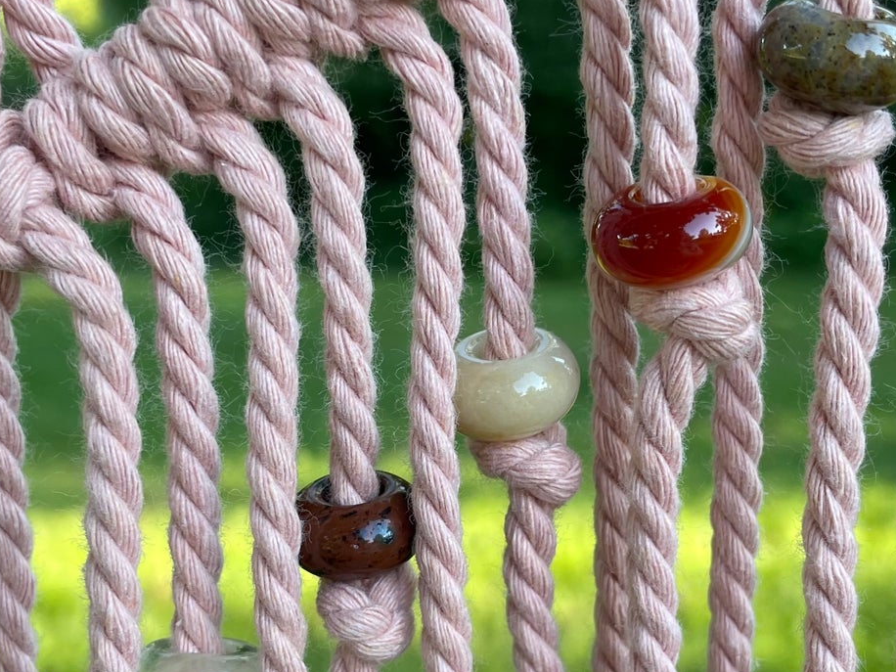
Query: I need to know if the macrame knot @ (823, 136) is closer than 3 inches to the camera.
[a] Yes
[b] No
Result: b
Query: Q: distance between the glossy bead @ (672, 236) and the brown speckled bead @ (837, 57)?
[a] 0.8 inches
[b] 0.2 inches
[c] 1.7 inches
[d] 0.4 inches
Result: a
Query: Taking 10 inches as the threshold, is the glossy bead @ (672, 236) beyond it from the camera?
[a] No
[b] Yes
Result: a
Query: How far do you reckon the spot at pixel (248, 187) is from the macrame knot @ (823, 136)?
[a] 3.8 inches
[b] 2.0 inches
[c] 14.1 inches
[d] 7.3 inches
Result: b
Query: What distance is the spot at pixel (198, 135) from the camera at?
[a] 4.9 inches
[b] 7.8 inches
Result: b
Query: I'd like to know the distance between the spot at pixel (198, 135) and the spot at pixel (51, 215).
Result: 0.6 inches.
